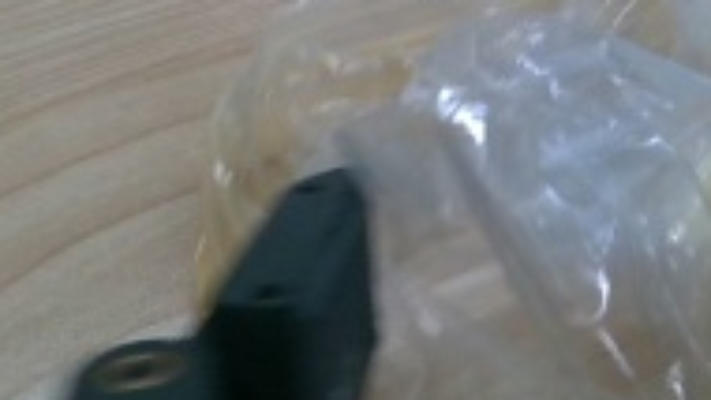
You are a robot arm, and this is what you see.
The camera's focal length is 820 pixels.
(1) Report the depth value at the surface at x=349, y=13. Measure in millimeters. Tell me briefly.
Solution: The surface at x=349, y=13 lies at roughly 164 mm from the camera.
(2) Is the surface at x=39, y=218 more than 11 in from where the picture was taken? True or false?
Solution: False
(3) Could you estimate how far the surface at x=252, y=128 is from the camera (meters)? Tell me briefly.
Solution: Relative to the camera, the surface at x=252, y=128 sits at a depth of 0.145 m.
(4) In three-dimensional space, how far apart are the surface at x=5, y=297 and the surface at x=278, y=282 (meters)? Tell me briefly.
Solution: From the surface at x=5, y=297 to the surface at x=278, y=282 it is 0.068 m.
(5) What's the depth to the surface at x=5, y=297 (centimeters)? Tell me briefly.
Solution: Seen from the camera, the surface at x=5, y=297 lies at a depth of 13.4 cm.
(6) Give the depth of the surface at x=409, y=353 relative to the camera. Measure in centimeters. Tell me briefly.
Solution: The depth of the surface at x=409, y=353 is 11.3 cm.
